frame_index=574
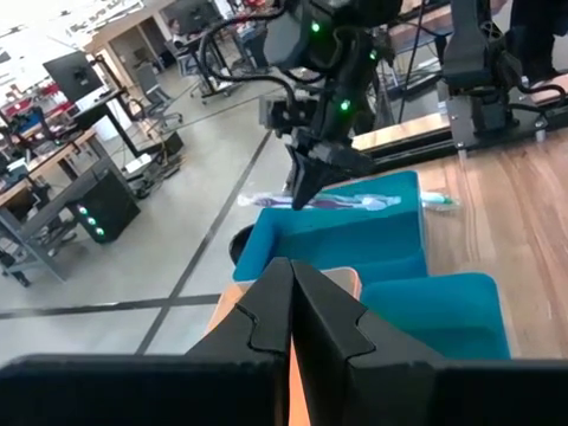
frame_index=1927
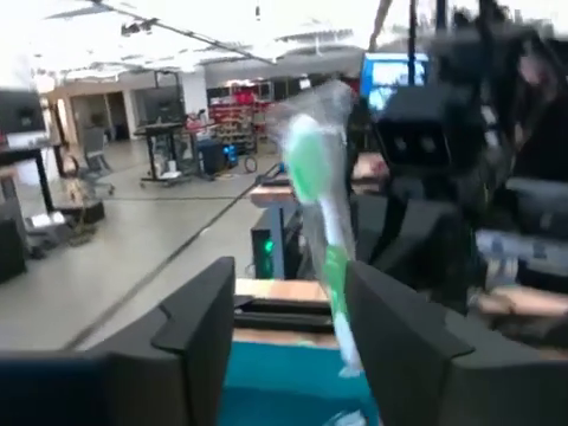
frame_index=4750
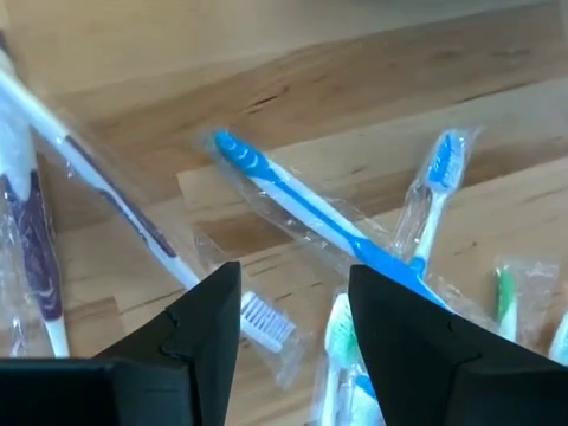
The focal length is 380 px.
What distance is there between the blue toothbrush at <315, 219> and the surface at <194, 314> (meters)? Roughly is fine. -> Straight line: 0.1m.
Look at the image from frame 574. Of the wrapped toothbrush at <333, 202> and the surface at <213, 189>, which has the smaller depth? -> The wrapped toothbrush at <333, 202> is closer to the camera.
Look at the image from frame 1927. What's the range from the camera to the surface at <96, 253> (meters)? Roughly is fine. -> 3.6m.
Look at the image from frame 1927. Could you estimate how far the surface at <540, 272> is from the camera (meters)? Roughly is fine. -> The depth is 0.2m.
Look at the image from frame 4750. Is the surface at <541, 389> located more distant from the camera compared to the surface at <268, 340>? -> Nope.
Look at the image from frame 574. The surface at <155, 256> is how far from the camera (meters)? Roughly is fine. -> Maybe 2.9m.
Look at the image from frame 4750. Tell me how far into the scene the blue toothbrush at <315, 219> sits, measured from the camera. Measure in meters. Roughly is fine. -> It's about 0.2m away.
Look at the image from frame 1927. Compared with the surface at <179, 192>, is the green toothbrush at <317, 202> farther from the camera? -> Nope.
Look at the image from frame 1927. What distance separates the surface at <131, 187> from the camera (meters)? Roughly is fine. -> Close to 6.0m.
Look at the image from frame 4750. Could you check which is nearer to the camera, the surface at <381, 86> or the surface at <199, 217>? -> Should be the surface at <199, 217>.
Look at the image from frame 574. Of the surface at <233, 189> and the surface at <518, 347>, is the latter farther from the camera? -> Nope.
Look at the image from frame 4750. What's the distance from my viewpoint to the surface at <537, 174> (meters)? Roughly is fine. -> Approximately 0.2m.
